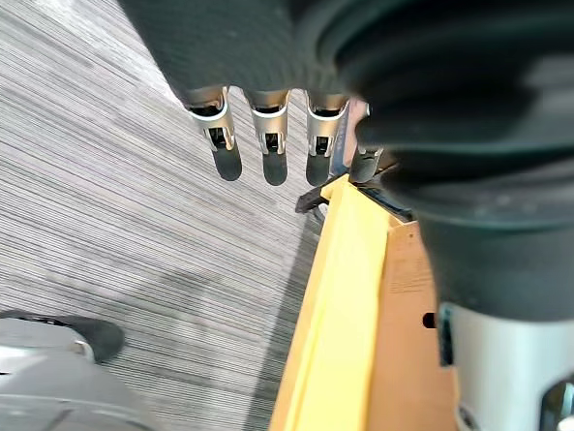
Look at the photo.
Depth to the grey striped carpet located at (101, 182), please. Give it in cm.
56 cm
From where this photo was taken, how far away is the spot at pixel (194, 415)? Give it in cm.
53 cm
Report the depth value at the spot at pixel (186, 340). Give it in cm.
56 cm
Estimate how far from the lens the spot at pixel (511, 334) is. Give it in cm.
6 cm
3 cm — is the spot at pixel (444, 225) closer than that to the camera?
no
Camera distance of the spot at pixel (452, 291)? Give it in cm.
7 cm
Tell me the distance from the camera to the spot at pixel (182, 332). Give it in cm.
56 cm
